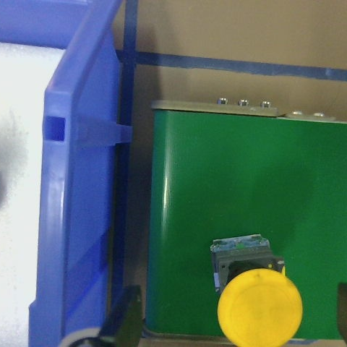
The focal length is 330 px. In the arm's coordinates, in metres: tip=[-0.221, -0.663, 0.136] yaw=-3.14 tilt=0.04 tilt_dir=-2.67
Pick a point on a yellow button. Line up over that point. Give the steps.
Yellow button: pixel (257, 302)
Going straight down, the gripper lands at: (236, 294)
Error right in the picture: about 0.010 m
Error up in the picture: about -0.002 m
Picture right, in the arm's axes = (cos(yaw), sin(yaw)) = (cos(-3.14), sin(-3.14)) = (-1.000, -0.002)
Picture up, in the arm's axes = (-sin(yaw), cos(yaw)) = (0.002, -1.000)
Move = error right * picture right + error up * picture up = 0.010 * (-1.000, -0.002) + (-0.002) * (0.002, -1.000) = (-0.010, 0.002) m
Goal = tip + move = (-0.221, -0.663) + (-0.010, 0.002) = (-0.231, -0.661) m
Length of the move = sqrt((-0.010)^2 + 0.002^2) = 0.010 m
Lined up to begin with (within 0.02 m)? 0.010 < 0.02, so yes
